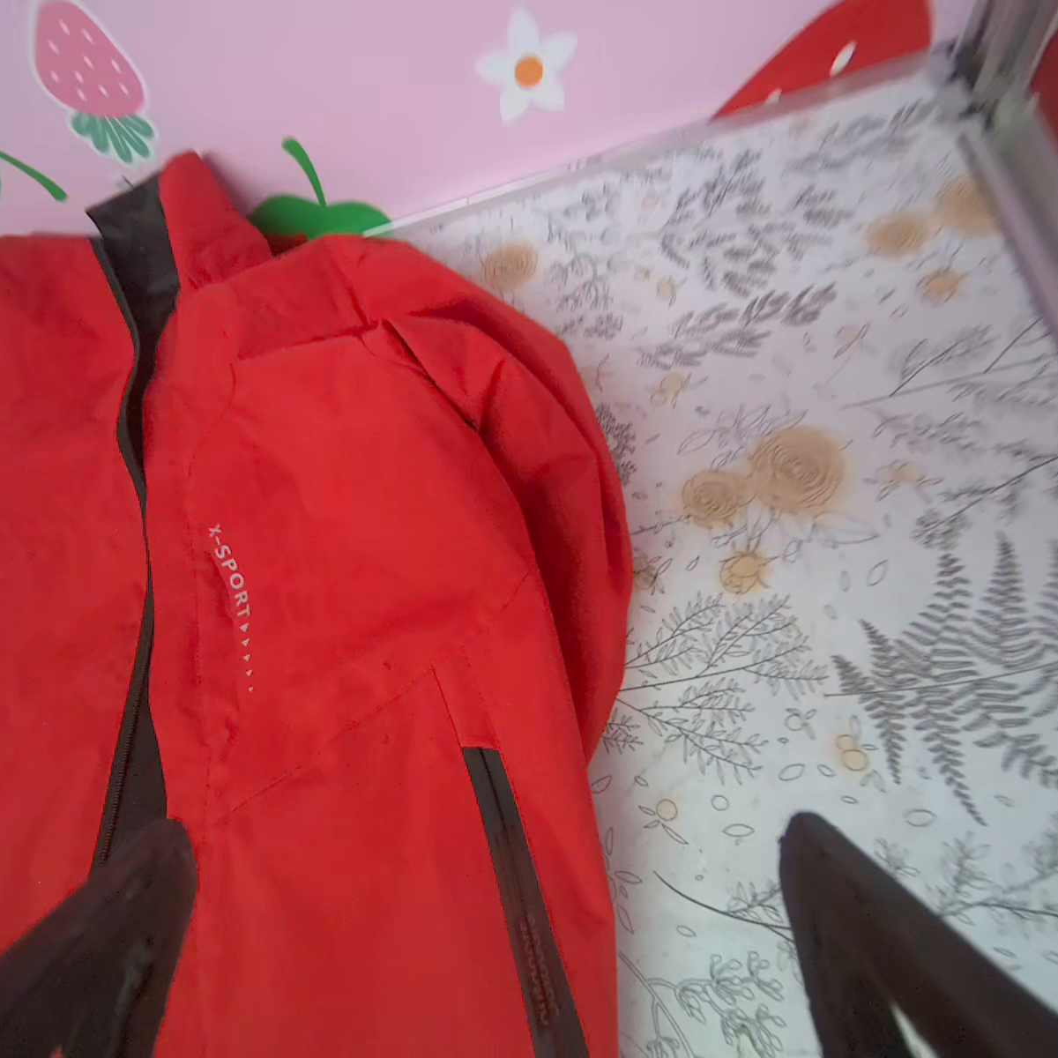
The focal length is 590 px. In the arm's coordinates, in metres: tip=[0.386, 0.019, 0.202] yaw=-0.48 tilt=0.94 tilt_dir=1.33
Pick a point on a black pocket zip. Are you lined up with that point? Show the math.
Black pocket zip: at (555, 1023)
Where the gripper would land if lowered vertically: (617, 841)
Gap right in the picture ≈ -0.024 m
Gap up in the picture ≈ -0.055 m
Picture right, in the arm's axes = (cos(yaw), sin(yaw)) = (cos(-0.48), sin(-0.48)) = (0.887, -0.462)
Picture up, in the arm's axes = (-sin(yaw), cos(yaw)) = (0.462, 0.887)
Move = gap right × picture right + gap up × picture up = -0.024 × (0.887, -0.462) + (-0.055) × (0.462, 0.887) = (-0.047, -0.038) m
New position = tip + move = (0.386, 0.019) + (-0.047, -0.038) = (0.339, -0.019) m
Distance to move = √((-0.047)² + (-0.038)²) = 0.060 m
Lined up (within 0.02 m)? 0.060 ≥ 0.02, so no
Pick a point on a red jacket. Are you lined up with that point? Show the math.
Red jacket: at (225, 567)
Where the gripper would land if lowered vertically: (617, 841)
Gap right in the picture ≈ -0.202 m
Gap up in the picture ≈ 0.127 m
Picture right, in the arm's axes = (cos(yaw), sin(yaw)) = (cos(-0.48), sin(-0.48)) = (0.887, -0.462)
Picture up, in the arm's axes = (-sin(yaw), cos(yaw)) = (0.462, 0.887)
Move = gap right × picture right + gap up × picture up = -0.202 × (0.887, -0.462) + 0.127 × (0.462, 0.887) = (-0.120, 0.206) m
New position = tip + move = (0.386, 0.019) + (-0.120, 0.206) = (0.266, 0.225) m
Distance to move = √((-0.120)² + 0.206²) = 0.238 m
Lined up (within 0.02 m)? 0.238 ≥ 0.02, so no
